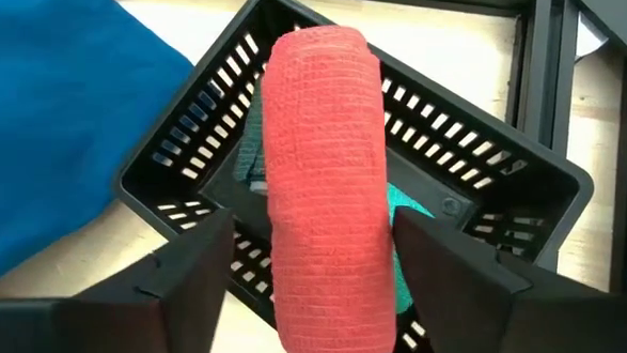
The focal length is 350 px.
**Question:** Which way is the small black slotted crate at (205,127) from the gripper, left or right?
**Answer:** left

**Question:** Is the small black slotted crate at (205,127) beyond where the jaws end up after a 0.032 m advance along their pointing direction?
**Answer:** Yep

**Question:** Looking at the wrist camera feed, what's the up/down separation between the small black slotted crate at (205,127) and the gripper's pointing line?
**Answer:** Looks like 0.014 m up.

